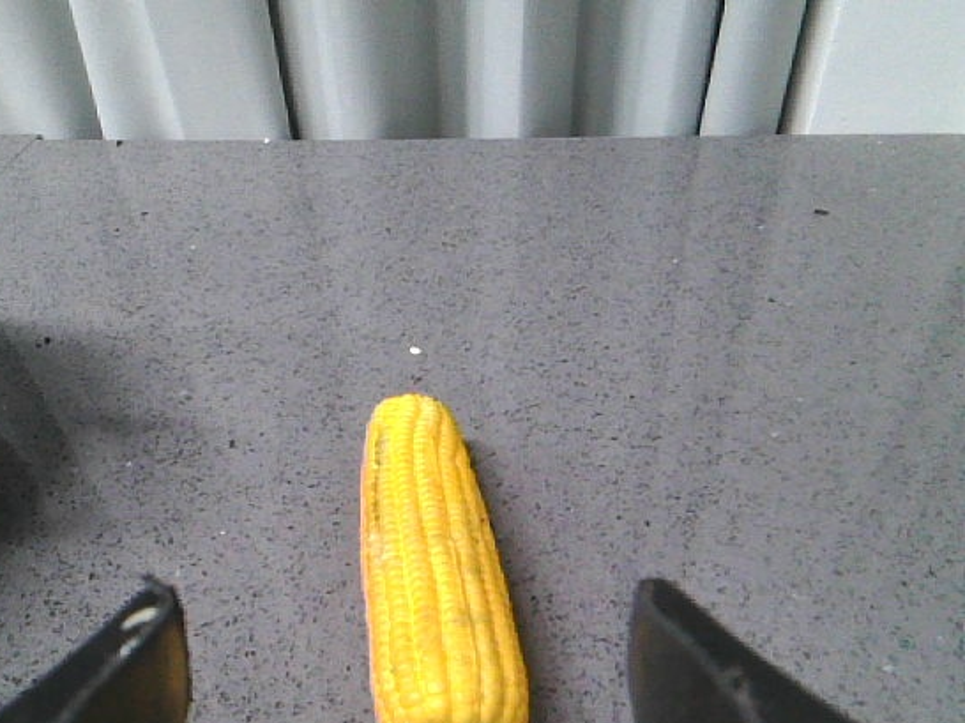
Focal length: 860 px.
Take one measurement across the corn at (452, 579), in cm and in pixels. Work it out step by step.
Real size ≈ 4.8 cm
Edge pixels: (364, 591), (503, 573)
Size in pixels = √((503 - 364)² + (591 - 573)²) = 140 px
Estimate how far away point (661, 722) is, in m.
0.10
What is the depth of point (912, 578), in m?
0.33
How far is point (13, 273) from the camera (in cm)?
54.1
